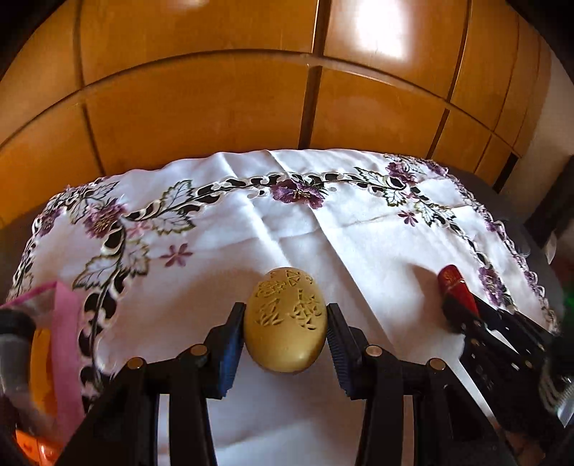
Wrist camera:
**Guess how far the yellow carved egg near 285,321 is from the lens. [cm]**
9.3 centimeters

**Jaw opening for the yellow carved egg near 285,321 in cm?**
3.9 centimeters

**Checking: how far is the embroidered tablecloth near 358,251 from my camera right now in cm?**
19.9 centimeters

